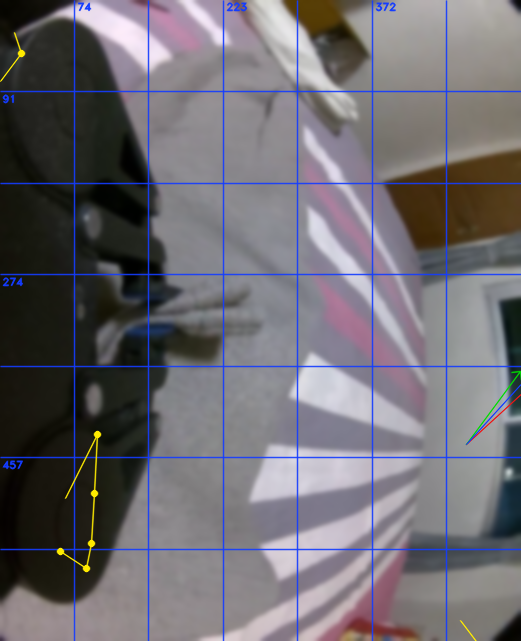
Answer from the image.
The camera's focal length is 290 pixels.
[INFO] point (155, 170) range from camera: 19.3 centimeters
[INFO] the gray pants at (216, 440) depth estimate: 20.4 centimeters
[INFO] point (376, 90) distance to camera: 157.8 centimeters
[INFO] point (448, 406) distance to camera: 149.4 centimeters
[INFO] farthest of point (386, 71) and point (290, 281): Point (386, 71)
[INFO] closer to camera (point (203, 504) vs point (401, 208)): Point (203, 504)
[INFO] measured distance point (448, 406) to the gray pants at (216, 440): 187.0 centimeters
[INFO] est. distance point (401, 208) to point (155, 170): 245.6 centimeters
